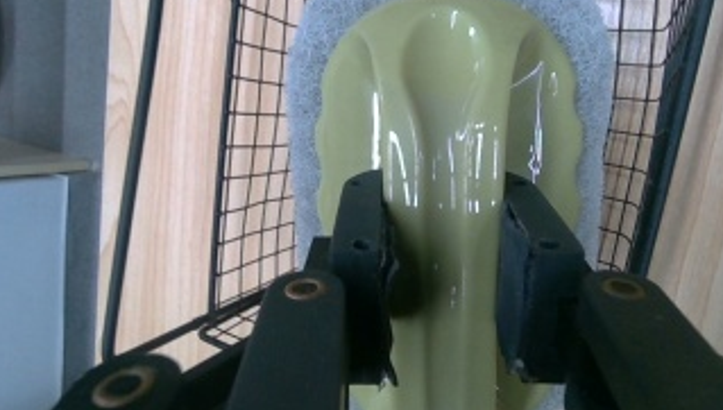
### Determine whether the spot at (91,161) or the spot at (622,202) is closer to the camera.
The spot at (622,202)

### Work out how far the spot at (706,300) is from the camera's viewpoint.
18.1 centimeters

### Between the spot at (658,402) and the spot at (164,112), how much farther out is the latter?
25.5 centimeters

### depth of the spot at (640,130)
18.3 centimeters

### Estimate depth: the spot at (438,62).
8.7 centimeters

